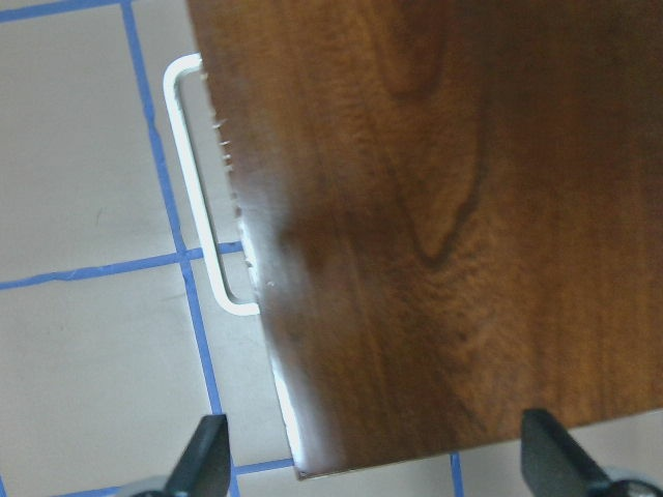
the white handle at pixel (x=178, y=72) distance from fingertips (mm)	266
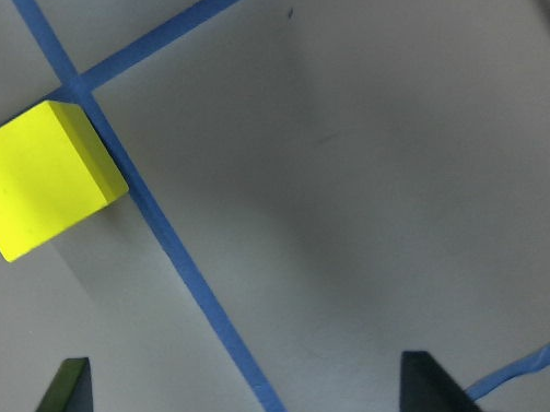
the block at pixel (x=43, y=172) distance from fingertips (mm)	109
